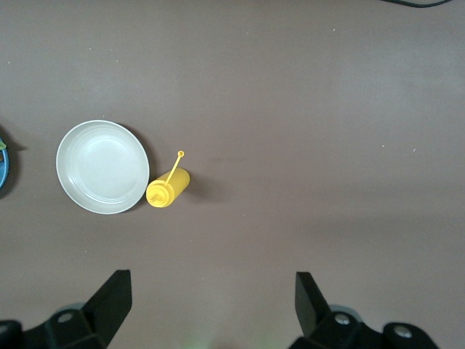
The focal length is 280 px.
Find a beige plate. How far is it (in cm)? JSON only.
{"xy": [103, 167], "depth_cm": 60.4}
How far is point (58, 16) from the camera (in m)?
0.555
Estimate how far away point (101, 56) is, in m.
0.566
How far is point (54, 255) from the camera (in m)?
0.653
